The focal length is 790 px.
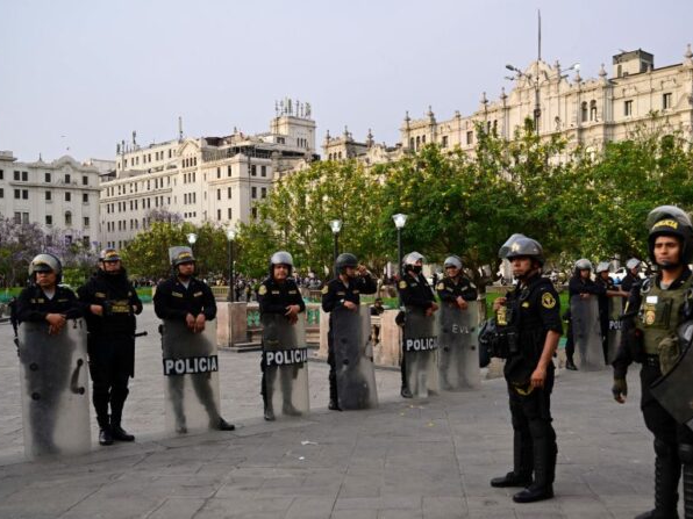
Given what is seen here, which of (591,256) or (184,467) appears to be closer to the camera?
(184,467)

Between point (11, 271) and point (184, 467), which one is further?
point (11, 271)

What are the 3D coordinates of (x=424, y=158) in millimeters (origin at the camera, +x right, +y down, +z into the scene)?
(2842, -3662, 28458)

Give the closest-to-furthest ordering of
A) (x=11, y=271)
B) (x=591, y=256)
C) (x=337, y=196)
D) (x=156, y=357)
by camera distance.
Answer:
(x=156, y=357) → (x=591, y=256) → (x=337, y=196) → (x=11, y=271)

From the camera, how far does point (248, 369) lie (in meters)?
16.2

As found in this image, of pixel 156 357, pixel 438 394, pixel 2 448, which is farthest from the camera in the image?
pixel 156 357

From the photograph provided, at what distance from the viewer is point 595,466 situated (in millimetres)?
6823

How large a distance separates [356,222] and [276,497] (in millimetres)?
35667

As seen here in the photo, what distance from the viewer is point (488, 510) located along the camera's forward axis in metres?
5.56

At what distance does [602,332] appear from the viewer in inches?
581

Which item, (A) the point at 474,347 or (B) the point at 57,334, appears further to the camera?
(A) the point at 474,347

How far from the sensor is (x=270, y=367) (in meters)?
9.47

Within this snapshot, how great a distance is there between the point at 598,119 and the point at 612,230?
136ft

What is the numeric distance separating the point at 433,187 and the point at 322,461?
2032 centimetres

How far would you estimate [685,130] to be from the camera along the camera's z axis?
54.1m

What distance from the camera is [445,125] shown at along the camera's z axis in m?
73.1

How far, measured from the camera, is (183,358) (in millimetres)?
8627

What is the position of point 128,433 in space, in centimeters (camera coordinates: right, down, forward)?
(-242, 194, 877)

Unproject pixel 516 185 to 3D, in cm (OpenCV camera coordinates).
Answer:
(589, -257, 2715)

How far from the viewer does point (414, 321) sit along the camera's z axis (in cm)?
1110

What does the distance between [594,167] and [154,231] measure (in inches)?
1820

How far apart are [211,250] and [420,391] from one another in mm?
57404

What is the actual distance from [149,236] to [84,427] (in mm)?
60332
